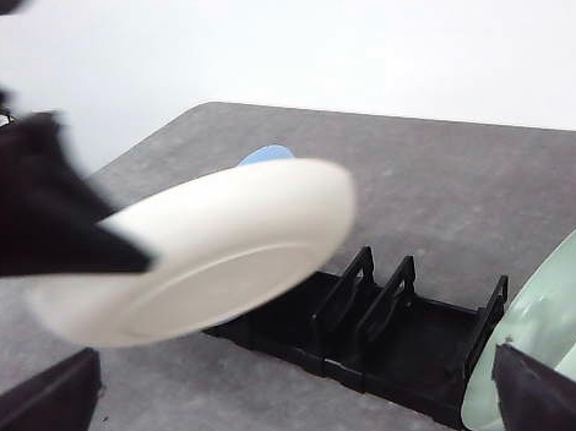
What is the distance between the camera and the spot at [550, 339]? In inches, please.
Answer: 17.0 in
The spot at [183, 99] further away than the spot at [264, 118]?
Answer: yep
I want to know how far the spot at [501, 132] is from the camera. In inches, please.
Answer: 30.9 in
